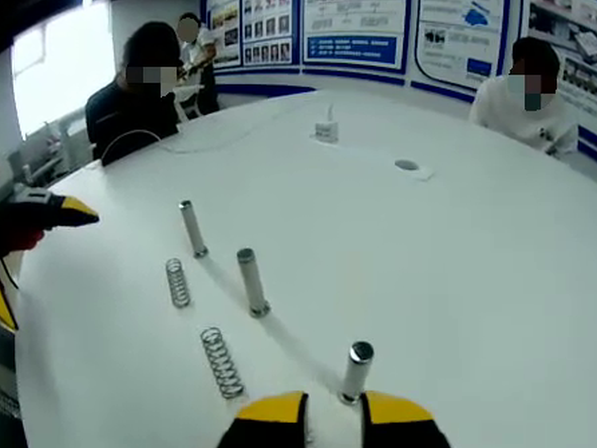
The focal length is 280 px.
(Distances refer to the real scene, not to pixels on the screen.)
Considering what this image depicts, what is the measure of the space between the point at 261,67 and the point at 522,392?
3.755 meters

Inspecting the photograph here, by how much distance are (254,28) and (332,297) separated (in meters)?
3.741

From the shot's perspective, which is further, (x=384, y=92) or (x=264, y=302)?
(x=384, y=92)

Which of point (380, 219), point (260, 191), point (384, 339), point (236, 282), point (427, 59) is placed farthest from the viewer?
point (427, 59)

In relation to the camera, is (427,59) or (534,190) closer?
(534,190)

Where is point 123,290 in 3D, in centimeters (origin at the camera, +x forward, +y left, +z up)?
(23.5, 17.5, -5.9)

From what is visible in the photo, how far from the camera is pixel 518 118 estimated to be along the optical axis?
85.5 cm

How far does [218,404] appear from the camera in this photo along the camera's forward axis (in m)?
0.148

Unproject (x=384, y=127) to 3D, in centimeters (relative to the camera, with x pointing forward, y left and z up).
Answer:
(62.5, -19.8, 23.5)

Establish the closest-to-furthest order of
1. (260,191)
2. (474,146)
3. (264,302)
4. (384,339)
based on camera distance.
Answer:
(384,339)
(264,302)
(260,191)
(474,146)

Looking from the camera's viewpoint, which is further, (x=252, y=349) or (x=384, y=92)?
(x=384, y=92)

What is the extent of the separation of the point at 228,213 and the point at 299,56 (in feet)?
9.664

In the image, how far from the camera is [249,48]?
123.66 inches

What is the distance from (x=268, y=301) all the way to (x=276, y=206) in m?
0.143

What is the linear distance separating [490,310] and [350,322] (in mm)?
124

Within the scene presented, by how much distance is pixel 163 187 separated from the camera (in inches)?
16.22

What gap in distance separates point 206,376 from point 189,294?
0.081 m

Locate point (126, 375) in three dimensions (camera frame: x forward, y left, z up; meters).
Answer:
(0.162, 0.136, -0.107)

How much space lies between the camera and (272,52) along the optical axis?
2911 millimetres

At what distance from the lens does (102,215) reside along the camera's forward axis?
366mm

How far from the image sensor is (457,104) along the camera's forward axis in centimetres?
175.7

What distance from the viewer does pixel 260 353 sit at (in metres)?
0.179

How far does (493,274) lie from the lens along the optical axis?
0.223 meters
